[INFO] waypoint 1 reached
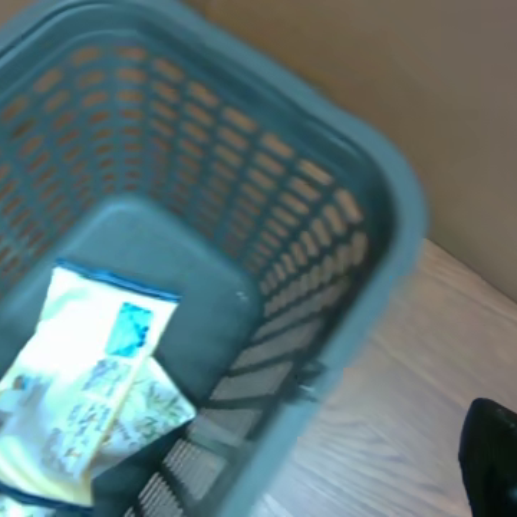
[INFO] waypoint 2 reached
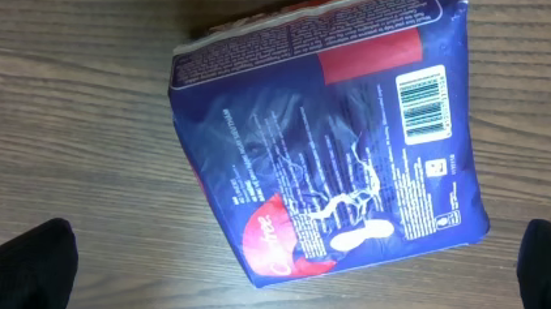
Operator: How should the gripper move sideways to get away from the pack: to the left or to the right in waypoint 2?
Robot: left
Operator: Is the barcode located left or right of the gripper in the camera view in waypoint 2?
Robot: right
